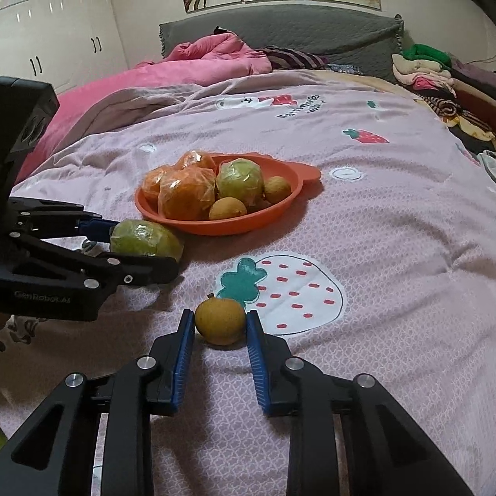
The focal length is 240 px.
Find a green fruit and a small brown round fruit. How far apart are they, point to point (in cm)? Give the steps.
Green fruit: pixel (240, 179), depth ≈ 17.2 cm
Small brown round fruit: pixel (221, 319), depth ≈ 11.0 cm
Offset in the image plane ≈ 8.8 cm
Depth offset = 17.2 - 11.0 = 6.2 cm
Distance = sqrt(offset in the image plane^2 + depth offset^2) = sqrt(8.8^2 + 6.2^2) = 10.8 cm
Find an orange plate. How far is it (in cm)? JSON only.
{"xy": [297, 174], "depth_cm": 18.5}
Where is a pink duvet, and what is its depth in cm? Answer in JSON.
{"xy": [223, 52], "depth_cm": 112.1}
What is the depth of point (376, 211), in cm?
15.6
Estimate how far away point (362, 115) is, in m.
0.34
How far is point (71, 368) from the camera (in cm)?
12.1
